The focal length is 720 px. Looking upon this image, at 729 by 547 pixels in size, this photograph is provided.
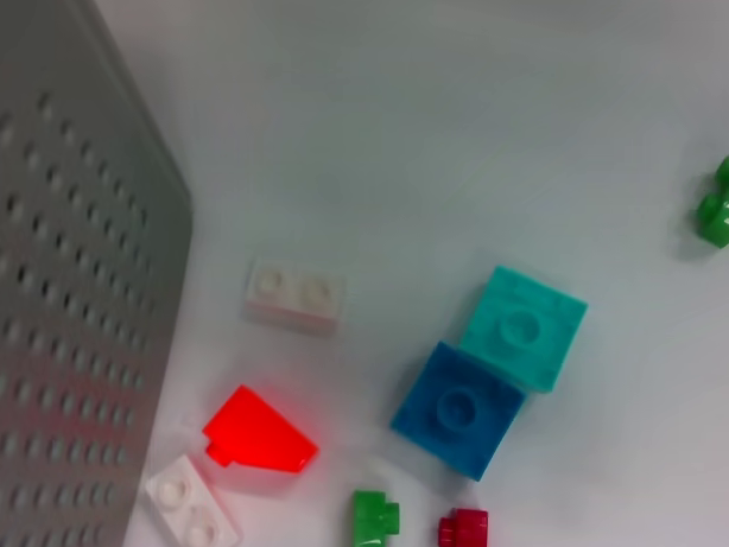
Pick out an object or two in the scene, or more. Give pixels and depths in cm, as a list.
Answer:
- counter (454, 140): 26.3 cm

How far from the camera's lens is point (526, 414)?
23.7 cm

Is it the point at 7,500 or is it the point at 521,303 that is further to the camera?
the point at 521,303

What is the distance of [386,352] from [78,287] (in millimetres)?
112

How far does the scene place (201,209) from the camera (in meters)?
0.258

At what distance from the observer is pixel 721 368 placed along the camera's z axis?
240 mm

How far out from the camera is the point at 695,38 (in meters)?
0.272

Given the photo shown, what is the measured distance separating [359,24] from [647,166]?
118mm

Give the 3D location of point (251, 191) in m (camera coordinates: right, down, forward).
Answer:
(-0.041, -0.029, 0.259)

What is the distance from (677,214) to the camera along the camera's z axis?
25.4 centimetres

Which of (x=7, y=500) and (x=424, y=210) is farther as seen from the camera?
(x=424, y=210)

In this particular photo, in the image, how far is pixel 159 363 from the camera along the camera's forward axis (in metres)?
0.222

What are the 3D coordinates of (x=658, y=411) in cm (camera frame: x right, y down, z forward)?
(9.4, 4.4, 23.7)

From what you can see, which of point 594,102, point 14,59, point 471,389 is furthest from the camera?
point 594,102

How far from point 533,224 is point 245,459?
0.410 ft

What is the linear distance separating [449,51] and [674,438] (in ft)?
0.511

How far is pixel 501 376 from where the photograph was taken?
0.761 ft

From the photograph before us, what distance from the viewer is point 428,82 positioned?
0.269 meters
